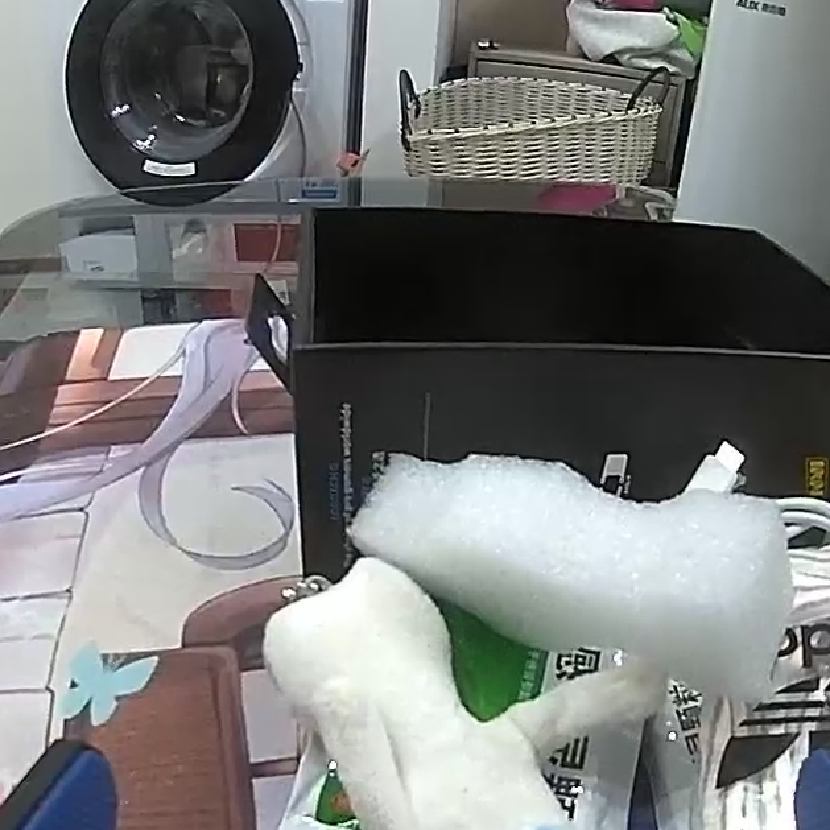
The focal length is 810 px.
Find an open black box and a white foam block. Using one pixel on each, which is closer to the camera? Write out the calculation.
Open black box: at (597, 319), depth ≈ 29.7 cm
White foam block: at (583, 557), depth ≈ 14.6 cm
Depths: 14.6 < 29.7
Closer: white foam block
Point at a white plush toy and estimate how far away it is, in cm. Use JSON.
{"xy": [465, 755], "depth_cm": 14.6}
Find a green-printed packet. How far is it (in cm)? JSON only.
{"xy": [531, 689], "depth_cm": 17.2}
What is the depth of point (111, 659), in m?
0.191
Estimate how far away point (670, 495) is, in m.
0.208
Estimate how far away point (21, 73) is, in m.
1.319
